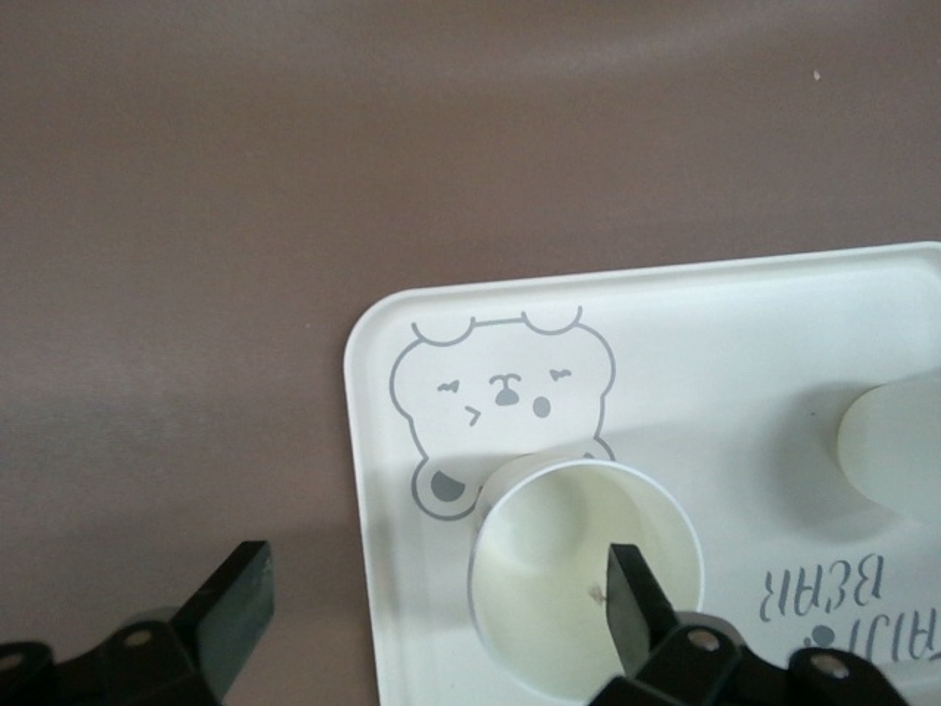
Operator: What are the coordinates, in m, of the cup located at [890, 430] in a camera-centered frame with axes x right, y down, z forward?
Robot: (0.180, 0.031, 0.245)
